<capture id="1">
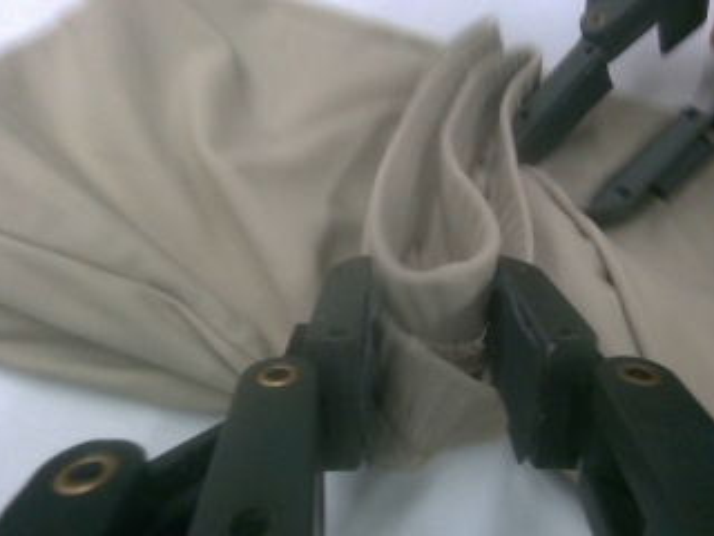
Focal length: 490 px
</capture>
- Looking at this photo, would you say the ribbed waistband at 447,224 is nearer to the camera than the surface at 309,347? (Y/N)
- N
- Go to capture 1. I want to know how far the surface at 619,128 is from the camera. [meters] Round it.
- 0.18 metres
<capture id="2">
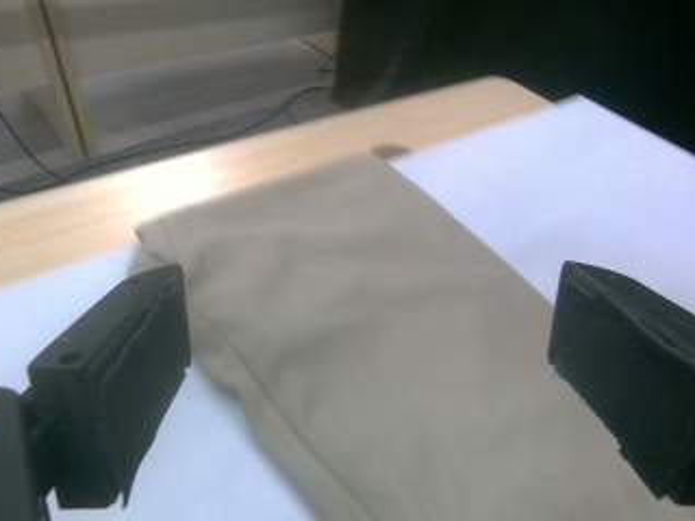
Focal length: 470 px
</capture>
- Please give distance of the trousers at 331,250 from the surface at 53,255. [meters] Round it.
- 0.18 metres
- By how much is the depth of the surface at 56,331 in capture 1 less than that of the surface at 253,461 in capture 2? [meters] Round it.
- 0.10 metres
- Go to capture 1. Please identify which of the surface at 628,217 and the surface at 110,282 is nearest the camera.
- The surface at 110,282
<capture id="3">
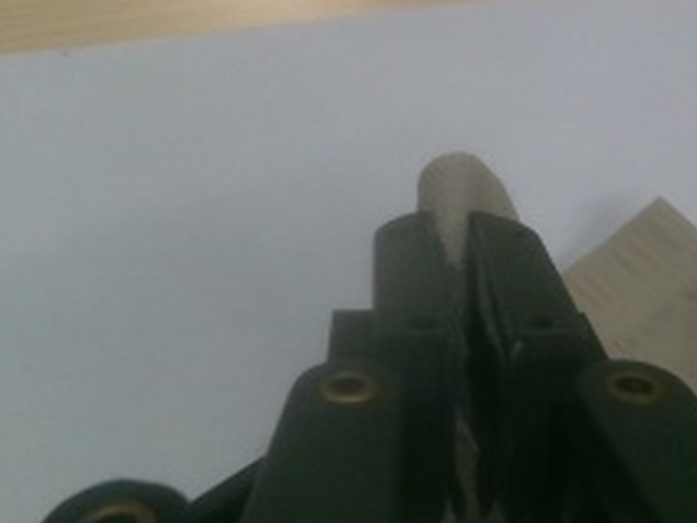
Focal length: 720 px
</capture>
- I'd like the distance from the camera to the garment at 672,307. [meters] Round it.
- 0.21 metres
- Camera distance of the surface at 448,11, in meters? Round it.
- 0.28 metres
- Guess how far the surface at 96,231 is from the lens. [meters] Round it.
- 0.21 metres
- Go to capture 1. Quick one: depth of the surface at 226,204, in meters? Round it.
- 0.13 metres
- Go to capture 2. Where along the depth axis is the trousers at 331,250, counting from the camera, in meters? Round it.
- 0.30 metres
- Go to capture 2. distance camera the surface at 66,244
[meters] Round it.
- 0.30 metres
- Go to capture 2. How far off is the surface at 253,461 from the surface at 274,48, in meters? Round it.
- 2.21 metres
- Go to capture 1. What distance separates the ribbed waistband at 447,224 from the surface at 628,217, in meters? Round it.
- 0.07 metres
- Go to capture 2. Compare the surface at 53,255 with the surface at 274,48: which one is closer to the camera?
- The surface at 53,255
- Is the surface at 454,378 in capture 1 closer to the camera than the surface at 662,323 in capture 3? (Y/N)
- Y
